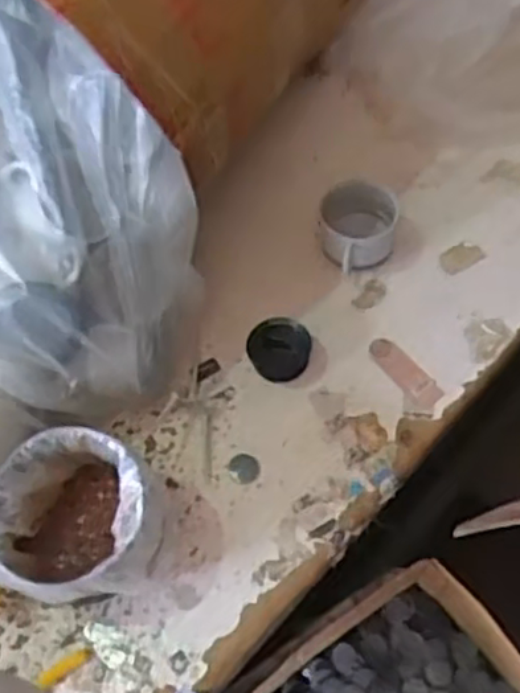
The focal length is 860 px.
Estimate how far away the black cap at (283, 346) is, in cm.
93.9
